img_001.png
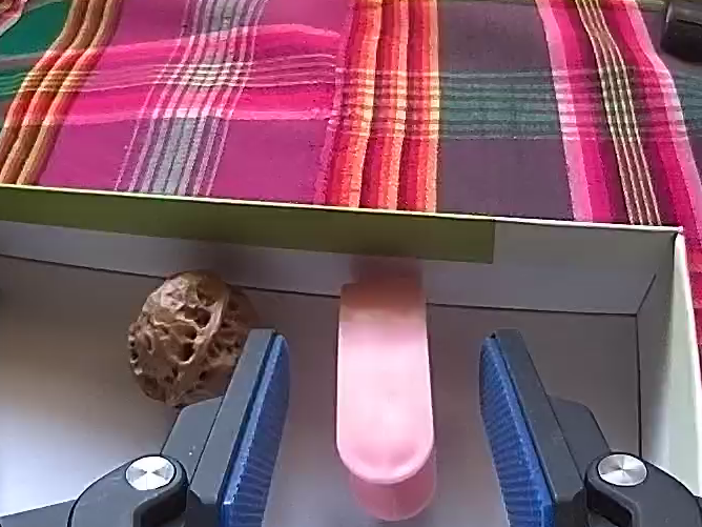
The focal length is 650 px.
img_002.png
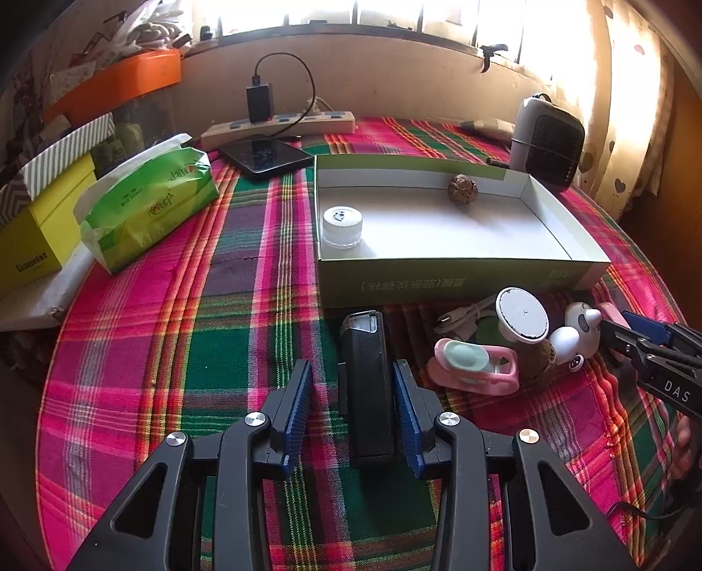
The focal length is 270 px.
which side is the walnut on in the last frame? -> Right.
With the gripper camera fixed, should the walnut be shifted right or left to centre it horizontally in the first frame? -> Right.
